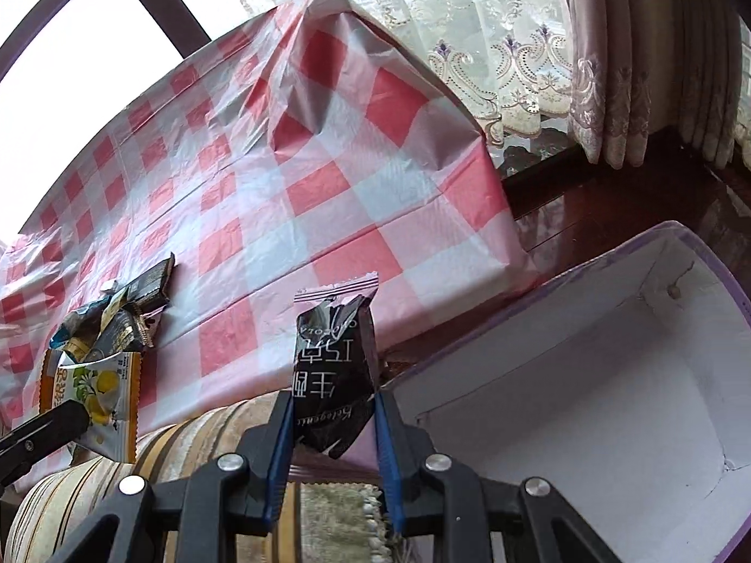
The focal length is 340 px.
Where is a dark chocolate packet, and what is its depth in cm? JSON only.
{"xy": [334, 368], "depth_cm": 11.6}
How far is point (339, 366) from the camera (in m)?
0.116
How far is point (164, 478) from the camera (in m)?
0.145
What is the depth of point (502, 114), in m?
0.789
